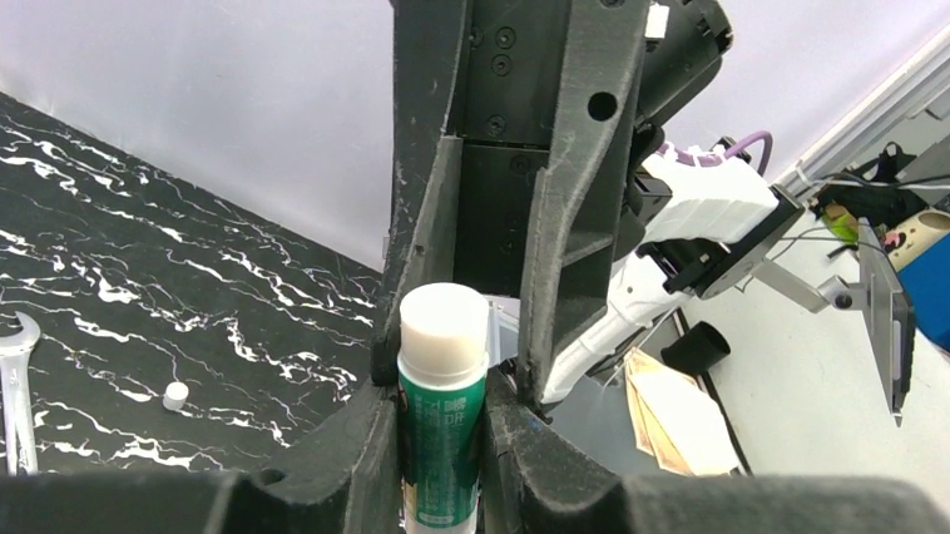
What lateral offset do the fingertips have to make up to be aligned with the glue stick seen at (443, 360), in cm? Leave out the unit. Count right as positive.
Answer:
0.1
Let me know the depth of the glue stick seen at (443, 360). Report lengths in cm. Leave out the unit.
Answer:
10.2
